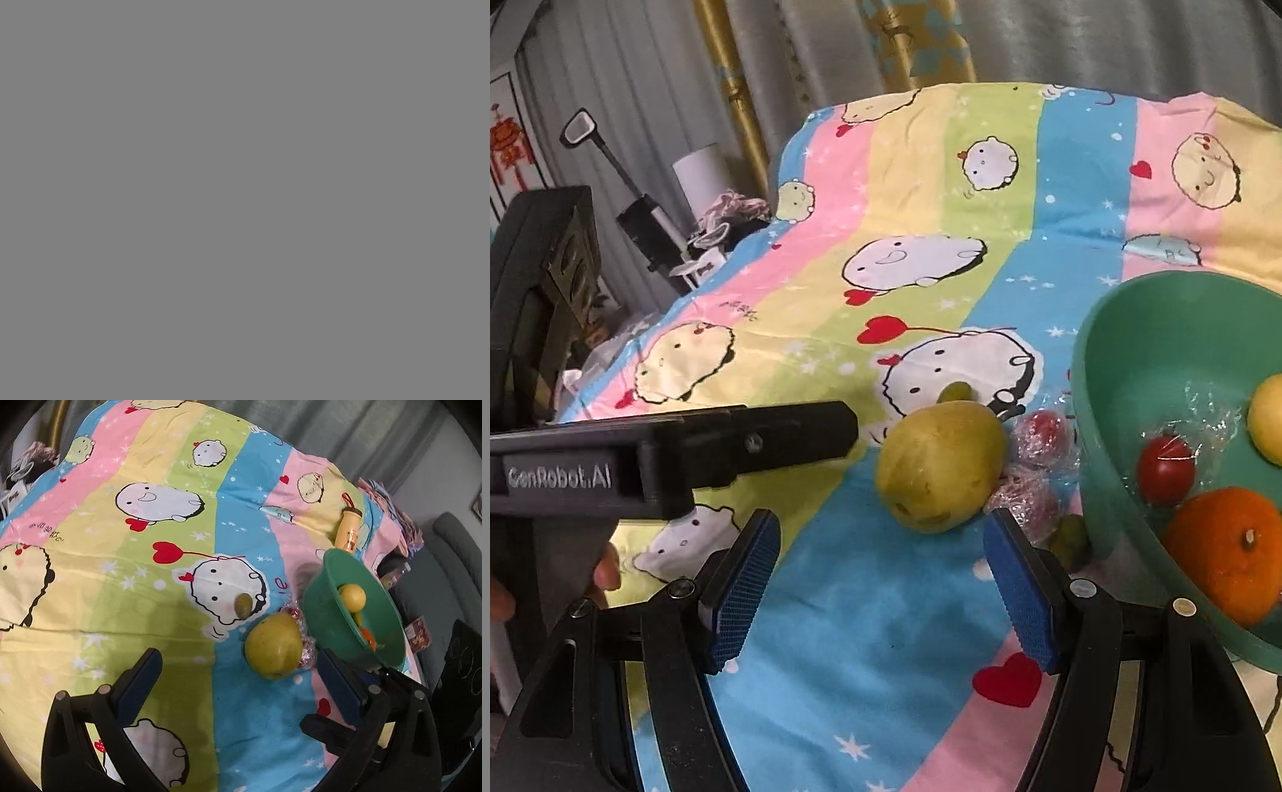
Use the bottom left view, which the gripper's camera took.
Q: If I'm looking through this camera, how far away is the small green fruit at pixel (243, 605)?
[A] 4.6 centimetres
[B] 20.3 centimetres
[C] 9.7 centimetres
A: [B] 20.3 centimetres
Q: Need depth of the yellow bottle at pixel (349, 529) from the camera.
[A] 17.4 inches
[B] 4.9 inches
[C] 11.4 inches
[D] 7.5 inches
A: [A] 17.4 inches
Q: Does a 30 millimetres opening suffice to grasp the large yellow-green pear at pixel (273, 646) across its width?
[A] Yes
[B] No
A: [B] No
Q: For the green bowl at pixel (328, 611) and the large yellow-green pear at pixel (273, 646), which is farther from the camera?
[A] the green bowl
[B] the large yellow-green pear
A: [A] the green bowl
